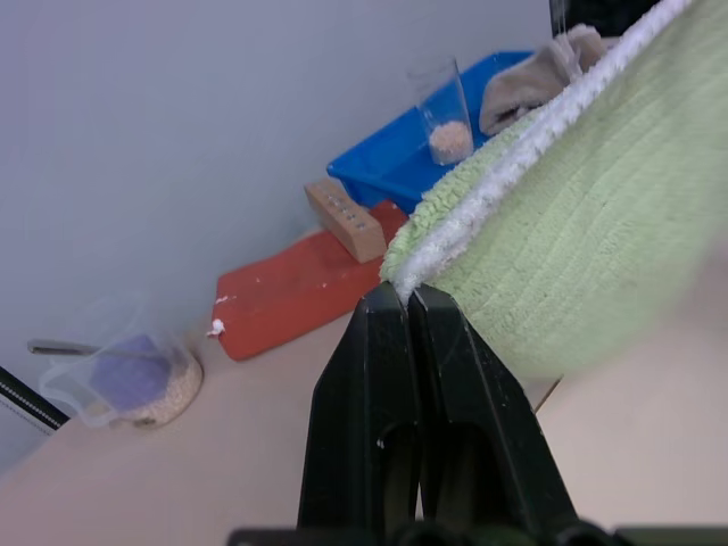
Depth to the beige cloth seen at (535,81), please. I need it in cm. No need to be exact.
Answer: 59cm
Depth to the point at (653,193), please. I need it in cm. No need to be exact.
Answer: 14cm
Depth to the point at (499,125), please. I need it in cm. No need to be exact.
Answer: 61cm
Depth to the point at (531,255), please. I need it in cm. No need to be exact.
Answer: 12cm
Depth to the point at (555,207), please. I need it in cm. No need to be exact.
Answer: 13cm
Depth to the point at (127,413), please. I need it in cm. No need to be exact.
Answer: 44cm
